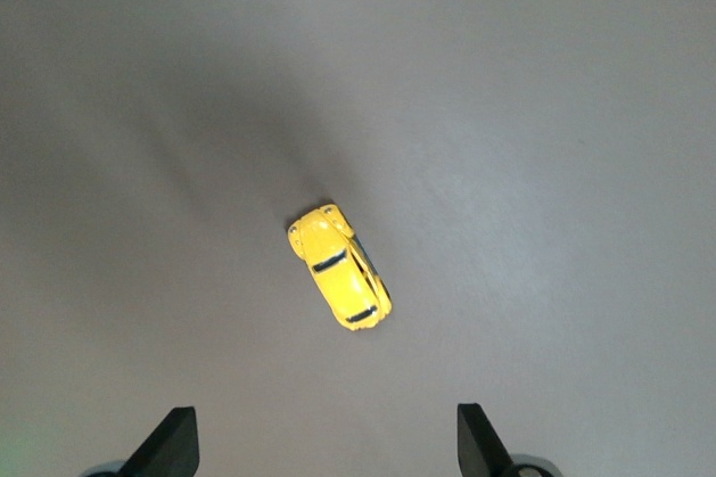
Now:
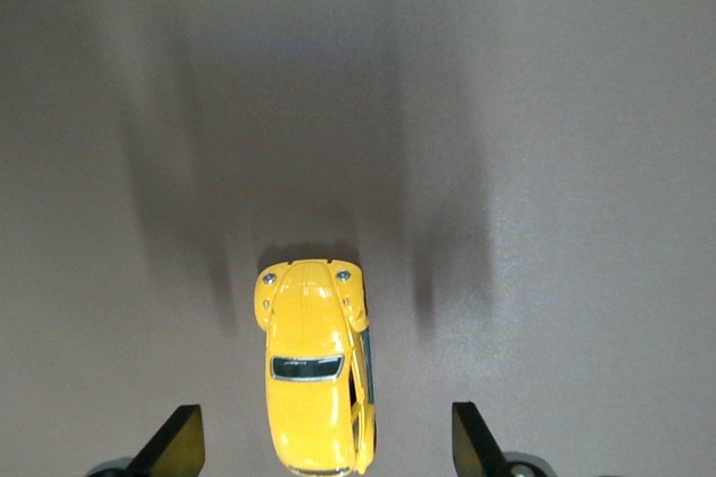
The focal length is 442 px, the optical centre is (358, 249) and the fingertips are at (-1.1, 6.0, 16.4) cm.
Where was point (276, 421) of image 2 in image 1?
[327, 294]
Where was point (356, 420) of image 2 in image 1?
[367, 278]
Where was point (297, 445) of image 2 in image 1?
[340, 298]
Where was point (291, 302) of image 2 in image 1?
[309, 235]
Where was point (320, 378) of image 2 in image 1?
[338, 262]
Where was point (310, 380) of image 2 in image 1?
[334, 265]
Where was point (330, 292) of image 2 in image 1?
[326, 222]
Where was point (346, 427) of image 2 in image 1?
[360, 278]
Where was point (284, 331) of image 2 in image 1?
[311, 251]
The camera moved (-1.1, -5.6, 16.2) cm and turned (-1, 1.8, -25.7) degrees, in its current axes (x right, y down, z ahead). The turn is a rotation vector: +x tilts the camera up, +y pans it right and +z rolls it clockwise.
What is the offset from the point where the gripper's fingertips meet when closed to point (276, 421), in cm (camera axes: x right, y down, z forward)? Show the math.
Same point in image 1: (327, 294)
Lens distortion: small
With the camera's turn undone = (327, 294) rotated by (1, -1.8, 25.7) degrees = (299, 266)
Parallax in y = 266 - 421 = -155 px
Pixels from centre = 266 - 249 = 17 px
Depth = (focal length * move down - pixels from centre * move ahead) / parallax = (442 * (-5.6) - 17 * 16.2) / (-155) = (-2475.2 - 275.4) / (-155) = -2750.6 / (-155) = 17.7 cm
Right of the camera = (x - centre x) * depth / focal length = (276 - 358) * 17.7 / 442 = -3.3 cm
Down from the camera = (y - centre y) * depth / focal length = (421 - 249) * 17.7 / 442 = 6.9 cm
From the fingertips = (right, down, depth) - fingertips = (-3.3, 6.9, 17.7) - (-1.1, 6.0, 16.4) = (-2.2, 0.9, 1.3) cm
Between the fingers? maybe
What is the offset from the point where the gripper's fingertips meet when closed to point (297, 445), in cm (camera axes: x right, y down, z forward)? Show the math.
Same point in image 1: (340, 298)
Lens distortion: small
With the camera's turn undone = (340, 298) rotated by (1, -1.8, 25.7) degrees = (309, 275)
Parallax in y = 275 - 445 = -170 px
Pixels from centre = 275 - 249 = 26 px
Depth = (focal length * move down - pixels from centre * move ahead) / parallax = (442 * (-5.6) - 26 * 16.2) / (-170) = (-2475.2 - 421.2) / (-170) = -2896.4 / (-170) = 17.0 cm
Right of the camera = (x - centre x) * depth / focal length = (297 - 358) * 17.0 / 442 = -2.3 cm
Down from the camera = (y - centre y) * depth / focal length = (445 - 249) * 17.0 / 442 = 7.5 cm
From the fingertips = (right, down, depth) - fingertips = (-2.3, 7.5, 17.0) - (-1.1, 6.0, 16.4) = (-1.2, 1.5, 0.6) cm
Between the fingers? maybe
